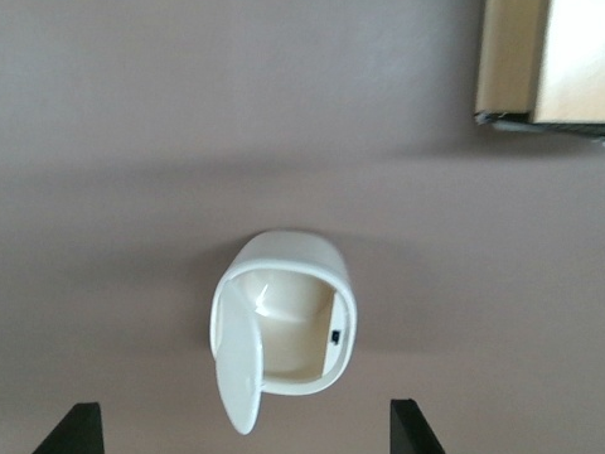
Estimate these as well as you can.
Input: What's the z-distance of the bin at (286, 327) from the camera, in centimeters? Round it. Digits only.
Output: 51
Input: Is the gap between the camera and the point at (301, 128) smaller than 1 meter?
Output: yes
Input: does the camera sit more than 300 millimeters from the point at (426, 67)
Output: yes
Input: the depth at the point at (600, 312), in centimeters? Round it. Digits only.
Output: 56
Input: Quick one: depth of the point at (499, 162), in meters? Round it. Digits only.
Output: 0.52
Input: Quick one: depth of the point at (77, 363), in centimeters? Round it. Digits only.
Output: 62
